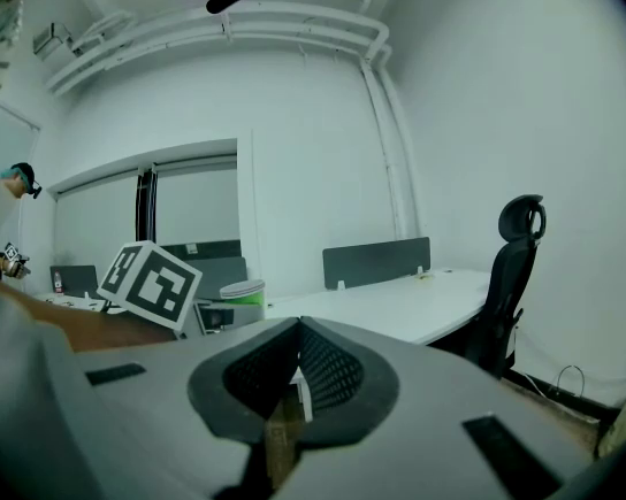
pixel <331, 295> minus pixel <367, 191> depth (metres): -0.236
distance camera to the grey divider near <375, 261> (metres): 1.051
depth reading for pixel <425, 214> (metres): 1.198
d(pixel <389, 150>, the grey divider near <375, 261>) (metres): 0.857
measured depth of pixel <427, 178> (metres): 1.170
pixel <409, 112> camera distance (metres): 1.146
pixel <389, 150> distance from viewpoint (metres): 1.153
